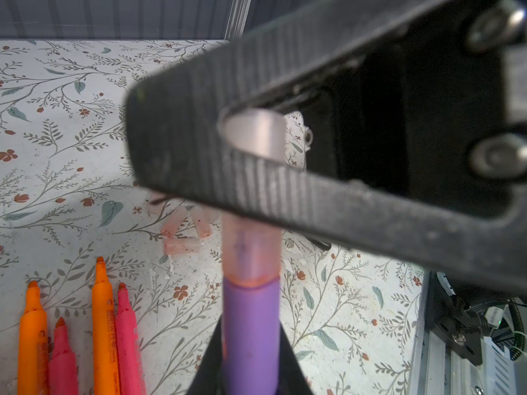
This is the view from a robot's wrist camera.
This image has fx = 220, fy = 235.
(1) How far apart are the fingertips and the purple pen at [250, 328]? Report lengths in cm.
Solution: about 5.2 centimetres
